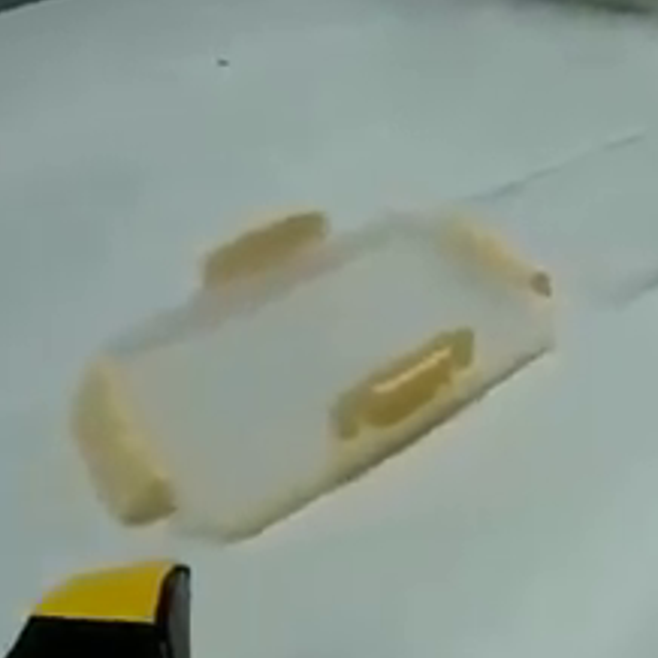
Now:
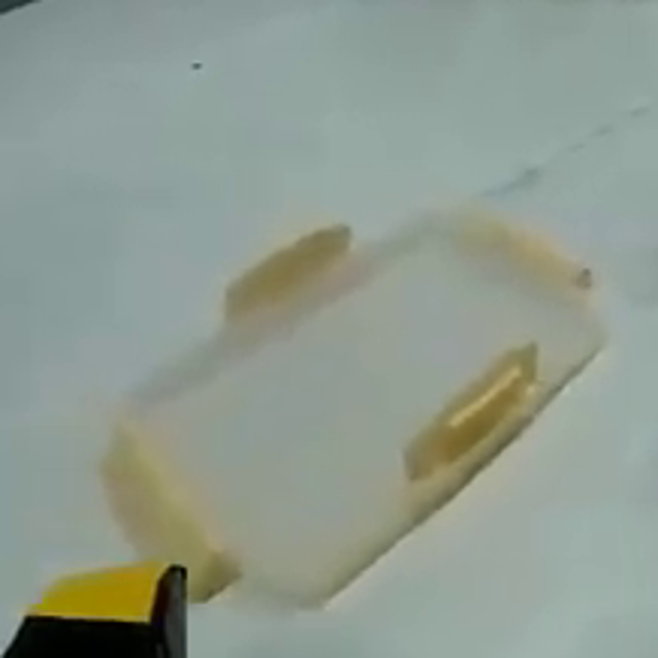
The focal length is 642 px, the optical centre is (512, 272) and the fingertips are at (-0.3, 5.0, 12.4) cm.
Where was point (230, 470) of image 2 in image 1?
[186, 417]
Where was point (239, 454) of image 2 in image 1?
[196, 404]
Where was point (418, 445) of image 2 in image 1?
[343, 406]
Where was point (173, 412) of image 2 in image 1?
[143, 364]
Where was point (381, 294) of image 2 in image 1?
[349, 279]
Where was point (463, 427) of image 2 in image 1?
[389, 395]
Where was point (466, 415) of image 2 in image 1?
[392, 385]
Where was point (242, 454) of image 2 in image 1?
[199, 404]
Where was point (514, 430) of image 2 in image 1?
[451, 408]
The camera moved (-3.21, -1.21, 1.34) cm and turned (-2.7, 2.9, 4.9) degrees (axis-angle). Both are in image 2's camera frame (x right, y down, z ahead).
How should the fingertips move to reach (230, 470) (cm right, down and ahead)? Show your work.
Same point in image 1: (186, 417)
Lens distortion: too large to triangulate
Estimated depth ≈ 19.6 cm
Right of the camera ≈ -9.6 cm
Down from the camera ≈ 6.7 cm
Offset = (right, down, depth) − fingertips = (-9.6, 6.7, 19.6) − (-0.3, 5.0, 12.4) = (-9.3, 1.7, 7.2) cm
Would the fingertips close on that exact spot? no
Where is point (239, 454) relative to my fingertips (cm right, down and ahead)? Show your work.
Same point in image 1: (196, 404)
Lens distortion: too large to triangulate
Estimated depth ≈ 20.1 cm
Right of the camera ≈ -9.4 cm
Down from the camera ≈ 6.3 cm
Offset = (right, down, depth) − fingertips = (-9.4, 6.3, 20.1) − (-0.3, 5.0, 12.4) = (-9.1, 1.3, 7.7) cm
Would the fingertips close on that exact spot? no
